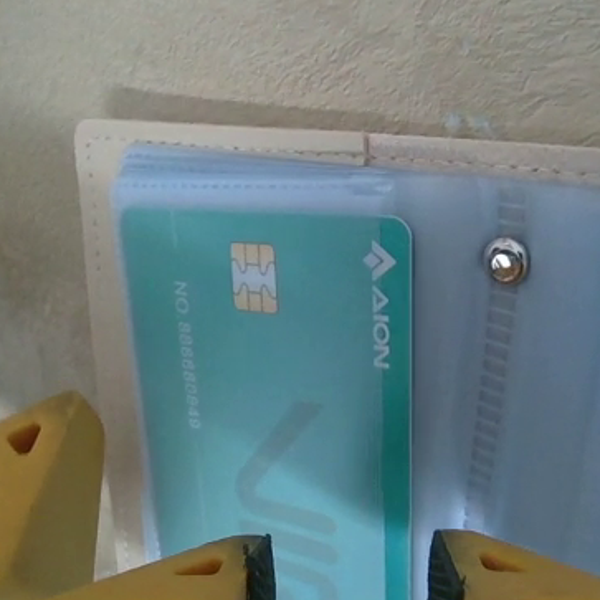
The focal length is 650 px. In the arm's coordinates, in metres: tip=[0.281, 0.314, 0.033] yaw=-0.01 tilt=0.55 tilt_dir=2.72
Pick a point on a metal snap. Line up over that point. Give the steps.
Metal snap: pixel (503, 258)
Spot straight below the gripper: (399, 512)
Offset right in the image: about 0.015 m
Offset up in the image: about 0.042 m
Image right, in the arm's axes = (cos(yaw), sin(yaw)) = (cos(-0.01), sin(-0.01)) = (1.000, -0.010)
Image up, in the arm's axes = (-sin(yaw), cos(yaw)) = (0.010, 1.000)
Move = offset right * image right + offset up * image up = 0.015 * (1.000, -0.010) + 0.042 * (0.010, 1.000) = (0.015, 0.042) m
New position = tip + move = (0.281, 0.314) + (0.015, 0.042) = (0.296, 0.356) m
Length of the move = sqrt(0.015^2 + 0.042^2) = 0.045 m
Lined up already (within 0.02 m)? 0.045 >= 0.02, so no
